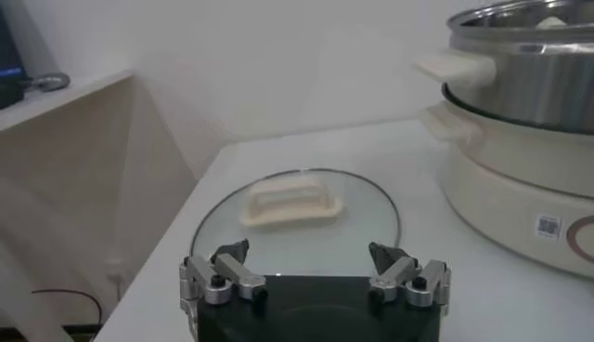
When you look at this picture and think about how far things are from the camera, which would you say is nearer, the spot at pixel (506, 131) or the spot at pixel (406, 124)? Use a full sentence. Answer: In the comparison between the spot at pixel (506, 131) and the spot at pixel (406, 124), the closer to the camera is the spot at pixel (506, 131).
What's the z-distance of the steamer at (520, 102) from the camera, in cm? Answer in a sentence. Answer: The camera's distance to the steamer at (520, 102) comes out to 24.1 centimetres.
Please tell me the depth of the spot at pixel (286, 206) as seen from the camera. Give it in cm. Use a full sentence. Answer: The spot at pixel (286, 206) appears at a camera distance of 39.5 centimetres.
What depth would a depth sensor at the camera report for the spot at pixel (162, 68), in cm? Use a full sentence. Answer: The spot at pixel (162, 68) has a depth from the camera of 66.2 centimetres.
Distance between the spot at pixel (565, 111) and the steamer at (520, 102) please
Give it in cm. Use a full sentence. Answer: Measured point to point, the spot at pixel (565, 111) and the steamer at (520, 102) are 3.0 centimetres apart.
What distance separates the spot at pixel (142, 279) from the camera, in cm? Use a full sentence. Answer: The camera is separated from the spot at pixel (142, 279) by 39.5 centimetres.
Give me the range from the camera to the spot at pixel (219, 25). Give it in cm. Use a full sentence. Answer: Measured from the camera, the spot at pixel (219, 25) is 60.9 centimetres away.
Report the point-to-point distance between the spot at pixel (219, 25) and the spot at pixel (406, 124). Give it in cm. Use a full sentence. Answer: A straight line from the spot at pixel (219, 25) to the spot at pixel (406, 124) would be 42.8 centimetres long.
